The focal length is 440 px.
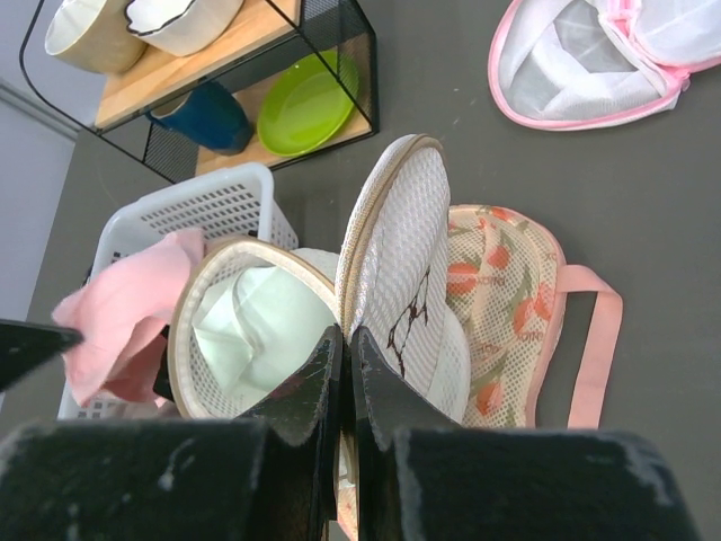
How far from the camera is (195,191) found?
0.483 meters

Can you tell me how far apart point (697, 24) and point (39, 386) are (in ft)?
3.053

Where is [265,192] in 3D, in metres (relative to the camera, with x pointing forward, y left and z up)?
(0.425, 0.092, 0.079)

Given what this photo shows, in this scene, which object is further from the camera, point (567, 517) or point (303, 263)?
point (303, 263)

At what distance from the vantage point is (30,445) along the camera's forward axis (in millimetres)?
33

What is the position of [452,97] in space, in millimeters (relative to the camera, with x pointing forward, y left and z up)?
(488, -102, 196)

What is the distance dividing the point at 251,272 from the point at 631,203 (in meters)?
0.313

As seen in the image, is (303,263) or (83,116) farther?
(83,116)

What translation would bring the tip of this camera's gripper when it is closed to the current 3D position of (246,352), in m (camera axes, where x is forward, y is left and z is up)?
(0.144, 0.072, -0.032)

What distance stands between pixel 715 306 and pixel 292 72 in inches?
20.68

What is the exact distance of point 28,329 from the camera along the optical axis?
13.97 inches

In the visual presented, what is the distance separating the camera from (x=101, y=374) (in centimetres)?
38.8

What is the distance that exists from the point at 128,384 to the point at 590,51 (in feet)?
1.744

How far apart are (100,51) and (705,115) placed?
58.2 centimetres

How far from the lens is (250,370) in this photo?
291 millimetres

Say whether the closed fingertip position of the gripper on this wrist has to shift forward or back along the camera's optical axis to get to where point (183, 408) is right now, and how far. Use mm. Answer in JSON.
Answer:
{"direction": "forward", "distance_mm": 131}

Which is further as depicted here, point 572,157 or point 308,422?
point 572,157

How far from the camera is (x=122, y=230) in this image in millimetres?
540

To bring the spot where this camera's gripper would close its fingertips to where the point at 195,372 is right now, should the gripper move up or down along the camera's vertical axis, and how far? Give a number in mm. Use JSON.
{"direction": "down", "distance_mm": 46}

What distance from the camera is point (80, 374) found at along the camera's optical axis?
39.2cm

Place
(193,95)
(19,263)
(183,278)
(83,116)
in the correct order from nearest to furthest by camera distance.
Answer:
(183,278), (193,95), (19,263), (83,116)

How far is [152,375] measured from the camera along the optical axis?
1.359 feet

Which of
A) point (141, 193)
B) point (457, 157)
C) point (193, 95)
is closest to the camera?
point (457, 157)

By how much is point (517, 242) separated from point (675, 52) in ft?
0.676

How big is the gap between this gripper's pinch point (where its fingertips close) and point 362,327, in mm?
13

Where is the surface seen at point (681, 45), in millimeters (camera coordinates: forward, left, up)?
(361, -265, 189)

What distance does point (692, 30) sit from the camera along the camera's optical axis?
0.361 meters
